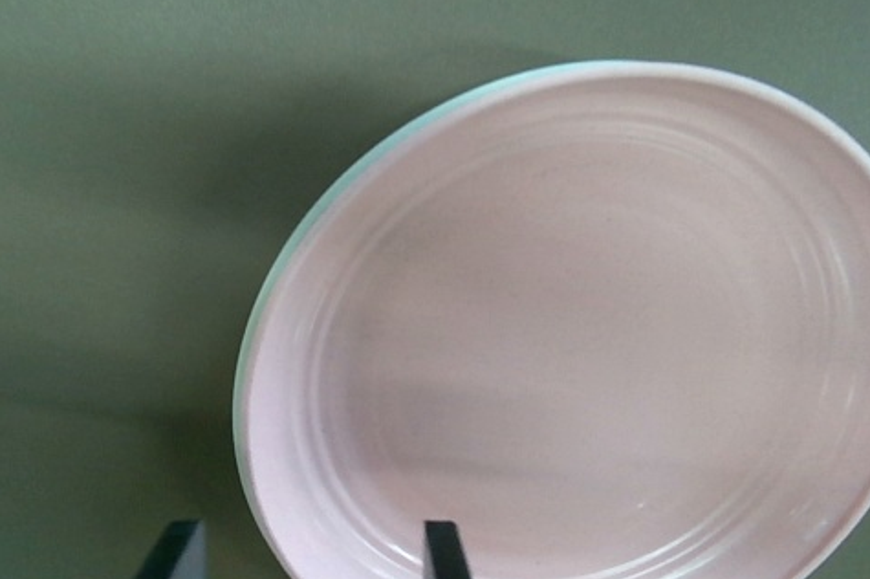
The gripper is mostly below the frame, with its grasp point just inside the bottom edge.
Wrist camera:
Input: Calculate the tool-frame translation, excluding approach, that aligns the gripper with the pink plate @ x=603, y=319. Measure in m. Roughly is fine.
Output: 0.09 m to the right; 0.05 m up.
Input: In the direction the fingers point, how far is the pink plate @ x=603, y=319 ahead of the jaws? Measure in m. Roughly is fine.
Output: Roughly 0.06 m.
